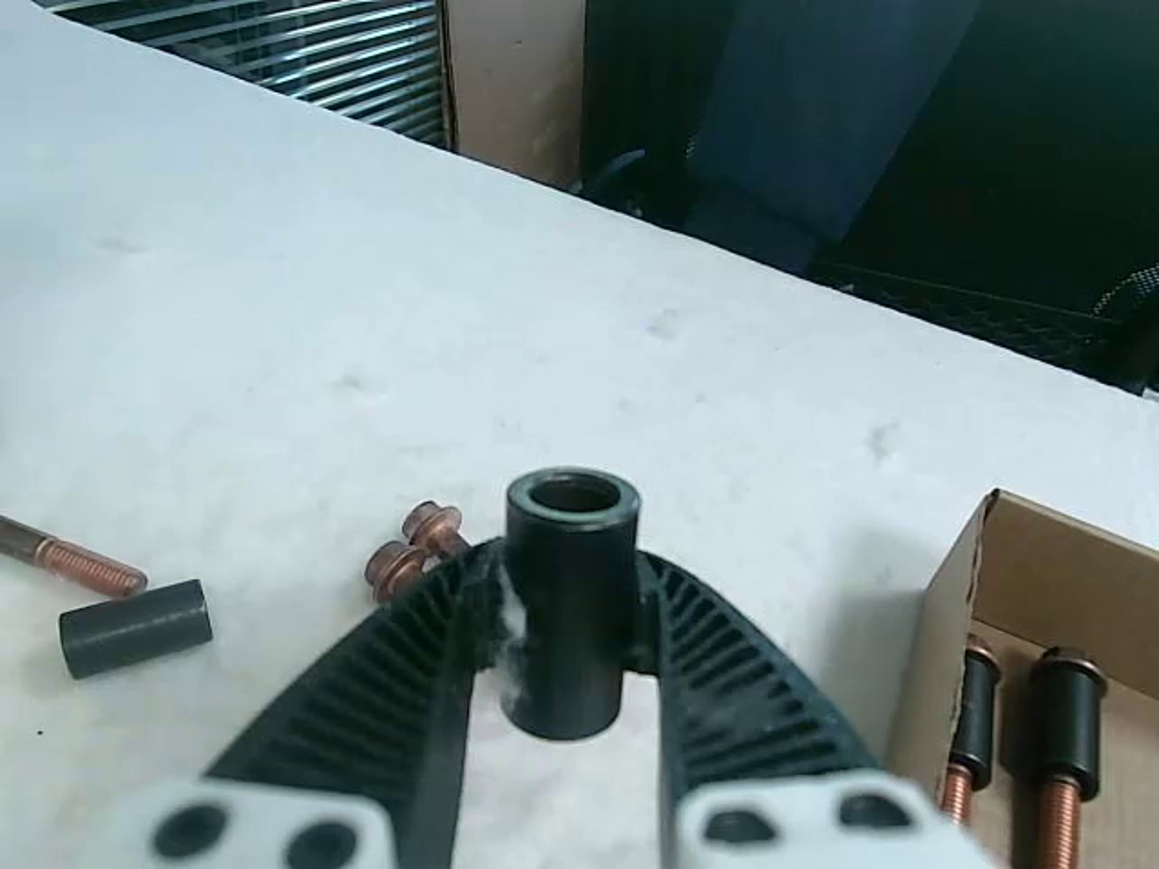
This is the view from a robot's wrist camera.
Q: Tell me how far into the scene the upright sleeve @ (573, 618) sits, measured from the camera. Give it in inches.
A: 4.8 inches
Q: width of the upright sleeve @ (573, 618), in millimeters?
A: 22 millimeters
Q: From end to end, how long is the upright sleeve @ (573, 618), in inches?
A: 1.7 inches
